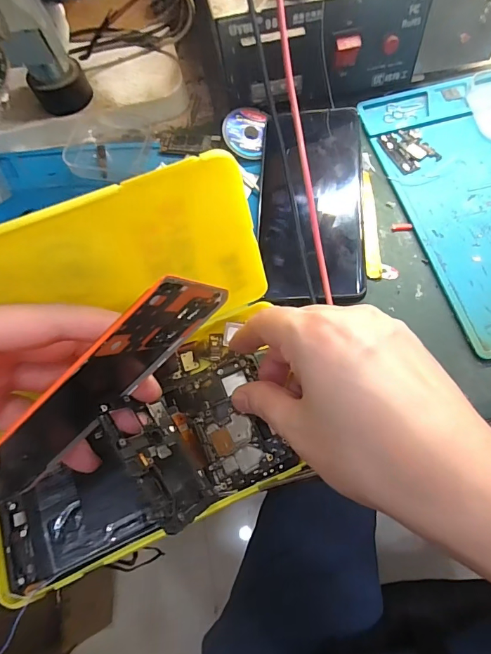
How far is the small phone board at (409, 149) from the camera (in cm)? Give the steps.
Opposite edges: (378, 138), (441, 158)
Physical size ≈ 5.5 cm
Size in the image = √((441 − 378)² + (158 − 138)²) = 66 px
Focal length ≈ 400 px
Distance from the camera = focal length × physical size / size in the image = 400 × 5.5 / 66 = 33.3 cm
